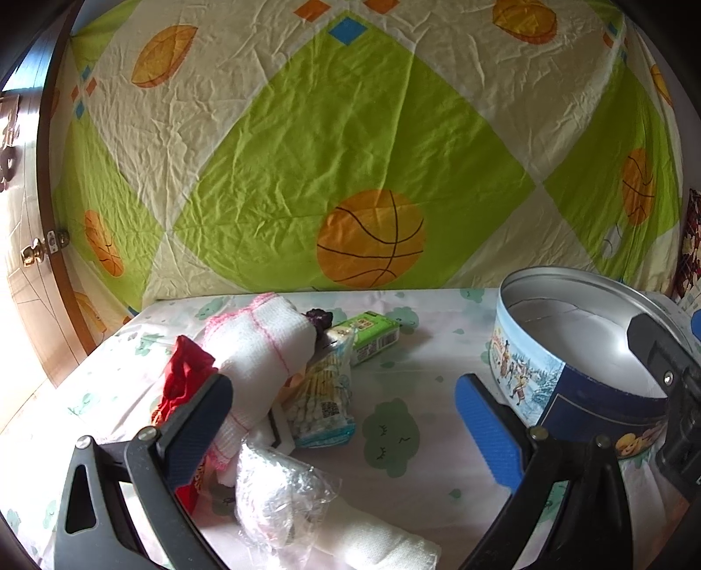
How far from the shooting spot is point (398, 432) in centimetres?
18.5

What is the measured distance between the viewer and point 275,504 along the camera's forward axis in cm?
9.6

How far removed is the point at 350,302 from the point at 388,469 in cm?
25.8

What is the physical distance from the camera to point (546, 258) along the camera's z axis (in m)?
0.347

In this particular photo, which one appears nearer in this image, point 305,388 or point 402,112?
point 305,388

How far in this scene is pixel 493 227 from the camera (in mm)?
330

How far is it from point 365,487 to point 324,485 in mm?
65

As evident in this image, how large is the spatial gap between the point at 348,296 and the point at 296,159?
8.15 inches

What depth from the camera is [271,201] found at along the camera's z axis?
12.75 inches

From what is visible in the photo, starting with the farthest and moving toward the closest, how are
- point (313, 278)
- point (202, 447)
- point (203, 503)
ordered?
point (313, 278) → point (203, 503) → point (202, 447)

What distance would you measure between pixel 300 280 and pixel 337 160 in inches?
7.21

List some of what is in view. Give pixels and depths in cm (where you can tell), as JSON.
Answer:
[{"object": "flat white cloth", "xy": [376, 544]}, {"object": "crumpled red cloth", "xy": [186, 373], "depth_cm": 12.3}]

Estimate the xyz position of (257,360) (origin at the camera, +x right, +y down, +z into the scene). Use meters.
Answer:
(-0.049, 0.035, 0.147)

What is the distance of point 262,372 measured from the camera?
144mm

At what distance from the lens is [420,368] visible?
9.81 inches

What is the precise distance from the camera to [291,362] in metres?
0.159

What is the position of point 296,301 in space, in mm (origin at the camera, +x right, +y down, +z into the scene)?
(-70, 2, 402)

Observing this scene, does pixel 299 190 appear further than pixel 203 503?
Yes
